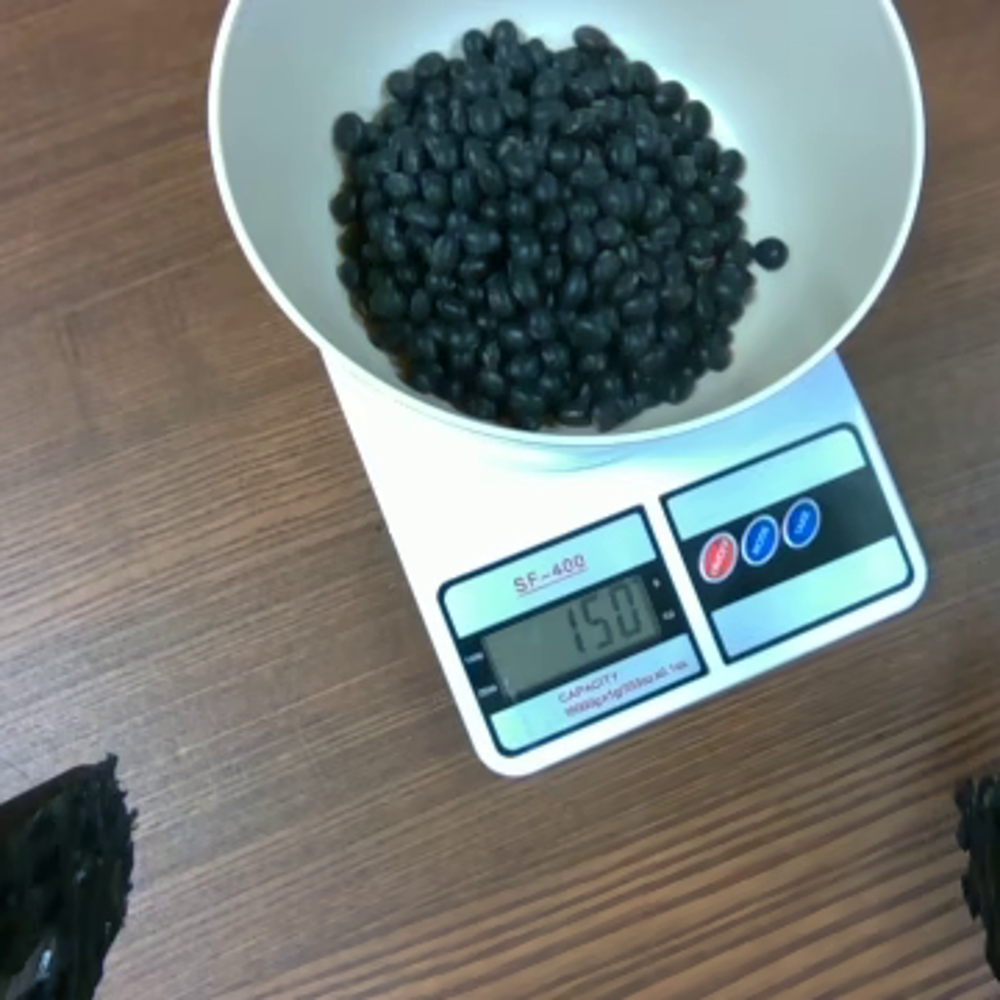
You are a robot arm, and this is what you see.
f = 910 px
Relative to my fingertips, how far to the side is the small white rectangular digital scale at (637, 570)? (in centimetres) Number only. Positive means right. -> +2.1
Relative to my fingertips, how far to the side is the white bowl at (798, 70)? (in centimetres) Number only. Use signs: + is right. -> +6.4
How far must you still advance to be level with the white bowl? (in centimetres) Number only. -> 20.8
In the tool frame, where vertically is the white bowl compared with the gripper's line of pointing? (in centimetres) Number only. Use signs: + is down. -> -7.0
The small white rectangular digital scale: how far in front of the fingers, along the direction the hand points? (in centimetres) Number only. -> 16.7
